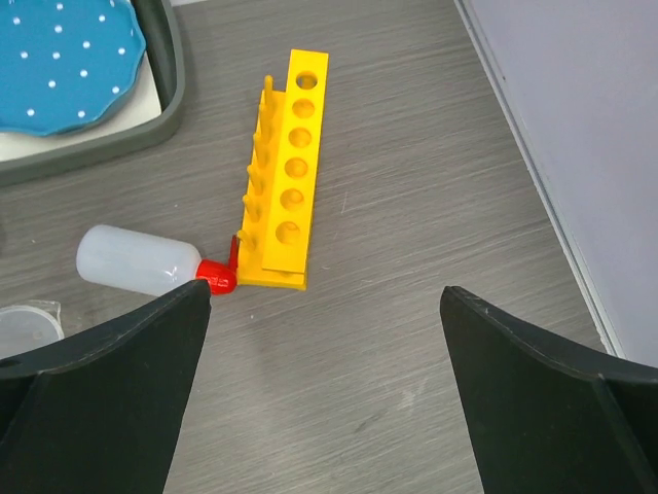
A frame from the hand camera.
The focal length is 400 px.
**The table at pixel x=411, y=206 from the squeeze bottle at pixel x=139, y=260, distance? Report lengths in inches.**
about 11.8 in

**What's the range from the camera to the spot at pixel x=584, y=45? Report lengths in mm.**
about 419 mm

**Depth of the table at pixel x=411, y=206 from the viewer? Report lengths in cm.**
about 47.6 cm

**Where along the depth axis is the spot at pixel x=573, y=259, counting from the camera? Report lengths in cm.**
about 47.8 cm

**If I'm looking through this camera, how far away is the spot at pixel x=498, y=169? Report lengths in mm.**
about 497 mm

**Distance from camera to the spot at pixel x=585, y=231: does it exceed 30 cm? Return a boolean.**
true

